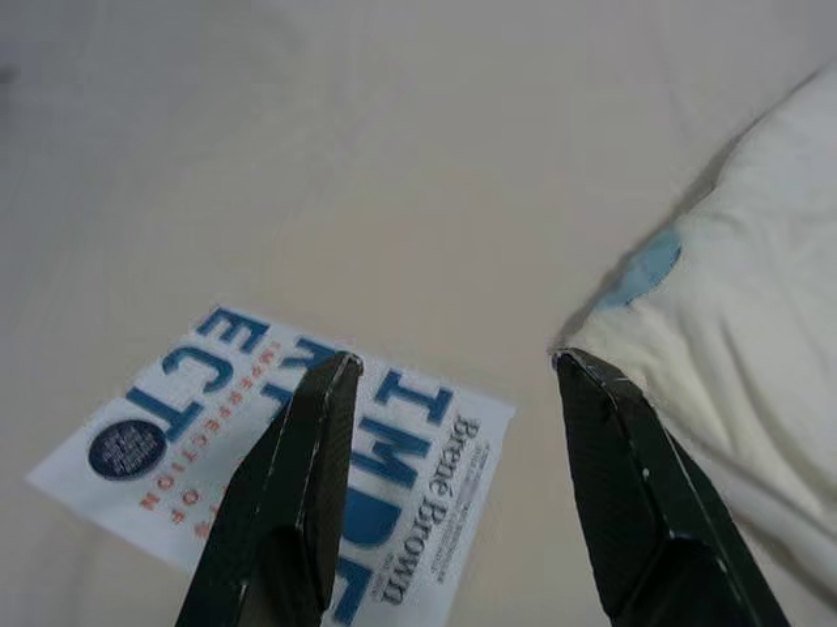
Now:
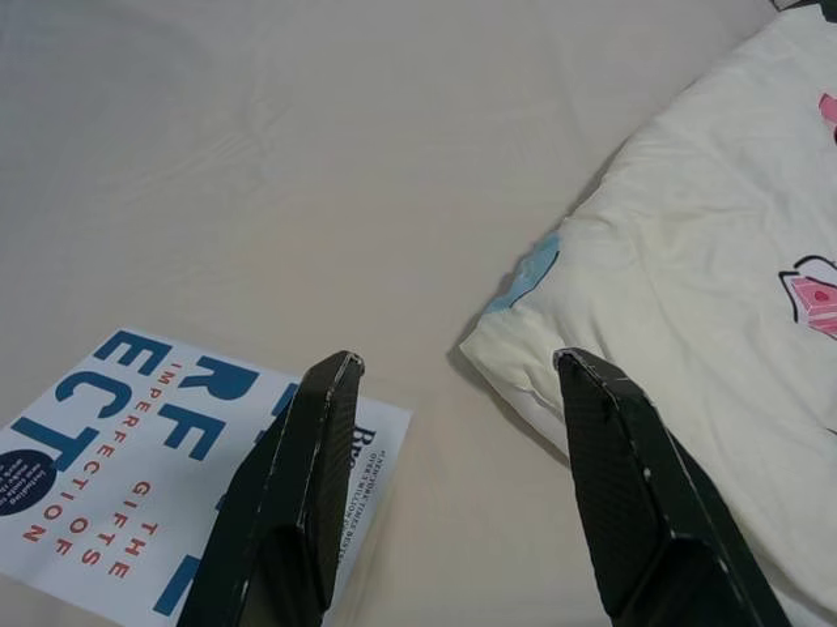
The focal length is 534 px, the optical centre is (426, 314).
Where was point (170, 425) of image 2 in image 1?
[272, 405]
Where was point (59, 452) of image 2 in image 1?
[168, 424]
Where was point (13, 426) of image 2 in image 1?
[126, 396]
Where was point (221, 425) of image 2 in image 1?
hidden
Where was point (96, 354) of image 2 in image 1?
[198, 330]
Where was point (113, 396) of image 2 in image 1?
[216, 372]
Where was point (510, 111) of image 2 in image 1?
[612, 103]
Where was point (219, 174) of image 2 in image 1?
[314, 156]
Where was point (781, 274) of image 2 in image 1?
out of view
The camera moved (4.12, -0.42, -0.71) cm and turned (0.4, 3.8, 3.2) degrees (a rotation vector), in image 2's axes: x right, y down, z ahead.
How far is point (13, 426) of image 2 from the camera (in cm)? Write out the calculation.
In image 1: (126, 396)
Lens distortion: small
With the camera's turn undone = (126, 396) rotated by (-0.4, -3.8, -3.2) degrees = (83, 422)
Parallax in x = 83 - 13 = 70 px
Pixels from centre = 83 - 426 = -343 px
Depth = (focal length * move right - pixels from centre * move ahead) / parallax = (534 * 4.12 - (-343) * (-0.71)) / 70 = (2200.08 - 243.53) / 70 = 1956.55 / 70 = 28.0 cm
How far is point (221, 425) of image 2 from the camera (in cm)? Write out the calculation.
In image 1: hidden, so can't triangulate
Depth ≈ 29.2 cm
